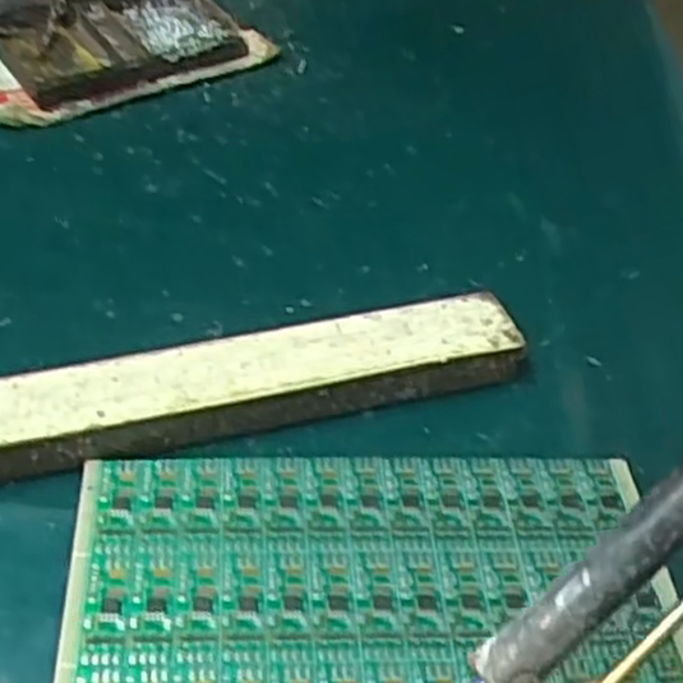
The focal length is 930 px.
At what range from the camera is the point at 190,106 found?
437 millimetres

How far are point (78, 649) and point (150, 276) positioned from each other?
15.1cm

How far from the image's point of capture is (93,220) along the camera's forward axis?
14.51 inches

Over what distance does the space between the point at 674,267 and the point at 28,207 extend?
0.255m

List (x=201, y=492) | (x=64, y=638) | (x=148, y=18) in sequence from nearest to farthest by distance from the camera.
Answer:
1. (x=64, y=638)
2. (x=201, y=492)
3. (x=148, y=18)

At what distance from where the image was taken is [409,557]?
26.4cm

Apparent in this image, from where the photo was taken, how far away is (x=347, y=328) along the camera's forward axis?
310 millimetres

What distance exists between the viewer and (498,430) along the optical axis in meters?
0.304

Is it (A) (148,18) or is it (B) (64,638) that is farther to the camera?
(A) (148,18)

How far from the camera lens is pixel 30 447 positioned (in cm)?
26.6

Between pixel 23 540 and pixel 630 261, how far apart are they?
248mm

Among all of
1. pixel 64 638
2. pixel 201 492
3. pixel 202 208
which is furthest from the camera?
pixel 202 208

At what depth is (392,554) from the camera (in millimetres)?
264

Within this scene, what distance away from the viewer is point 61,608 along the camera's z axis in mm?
243

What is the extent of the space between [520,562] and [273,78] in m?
0.289

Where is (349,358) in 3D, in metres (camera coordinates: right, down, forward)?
(0.002, 0.005, 0.299)

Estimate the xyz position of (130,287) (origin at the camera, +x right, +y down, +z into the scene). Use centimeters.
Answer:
(-7.8, -2.0, 33.9)

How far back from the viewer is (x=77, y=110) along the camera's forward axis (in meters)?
0.424

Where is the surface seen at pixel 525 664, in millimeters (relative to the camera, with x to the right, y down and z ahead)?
(37, 65, 191)

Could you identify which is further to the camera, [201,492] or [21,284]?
[21,284]

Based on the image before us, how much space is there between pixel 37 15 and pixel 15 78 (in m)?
0.041

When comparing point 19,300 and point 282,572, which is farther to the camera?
point 19,300

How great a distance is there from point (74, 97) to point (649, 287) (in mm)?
264
